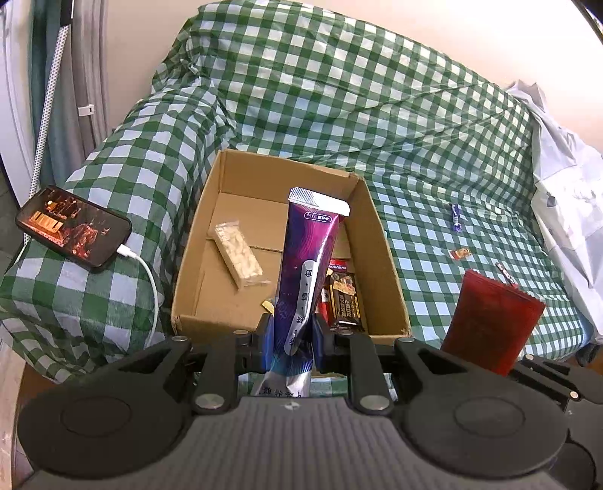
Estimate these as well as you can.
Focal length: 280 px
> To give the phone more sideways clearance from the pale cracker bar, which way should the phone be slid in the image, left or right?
left
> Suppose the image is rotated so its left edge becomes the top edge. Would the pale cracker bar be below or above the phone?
below
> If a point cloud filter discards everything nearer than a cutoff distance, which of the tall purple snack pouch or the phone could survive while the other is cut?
the phone
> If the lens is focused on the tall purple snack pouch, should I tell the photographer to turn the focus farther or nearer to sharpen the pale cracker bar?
farther
